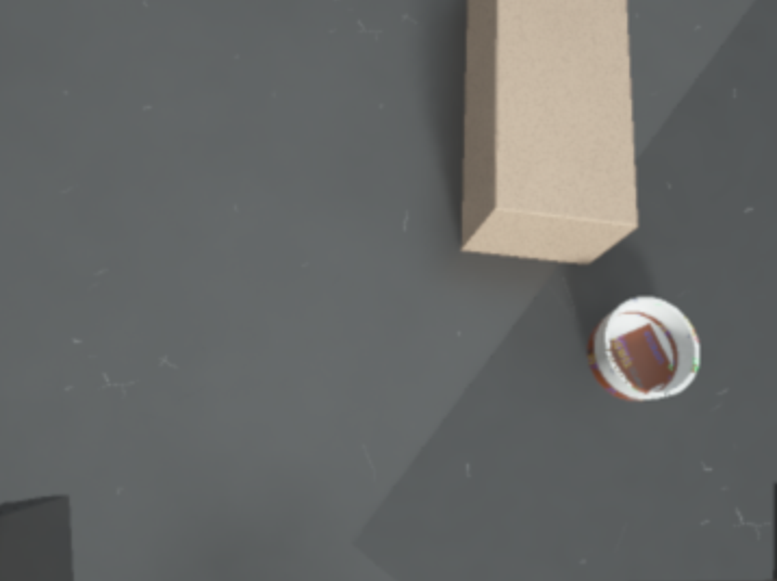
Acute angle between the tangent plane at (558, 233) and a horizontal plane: 90°
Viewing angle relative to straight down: 19°
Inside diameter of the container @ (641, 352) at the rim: 0.04 m
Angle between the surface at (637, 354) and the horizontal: 0°
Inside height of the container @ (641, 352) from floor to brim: 0.02 m
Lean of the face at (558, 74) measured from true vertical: 90°
